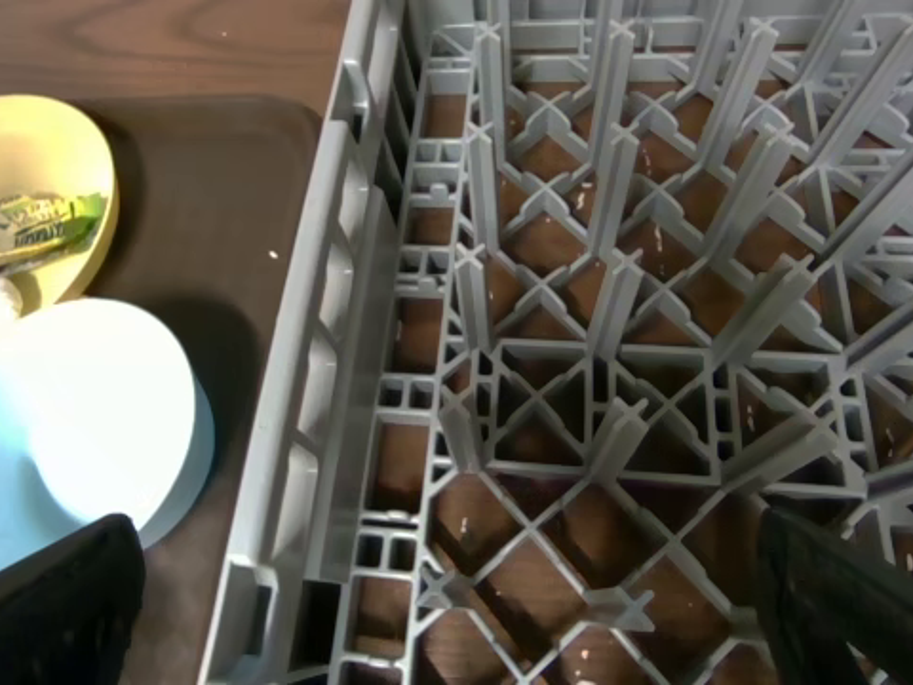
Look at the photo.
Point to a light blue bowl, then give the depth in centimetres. [48, 448], 29 centimetres
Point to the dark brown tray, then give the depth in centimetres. [242, 210], 35 centimetres
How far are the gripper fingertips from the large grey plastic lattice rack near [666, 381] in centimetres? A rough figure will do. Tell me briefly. Measured from the fingertips, the large grey plastic lattice rack near [666, 381] is 20 centimetres away.
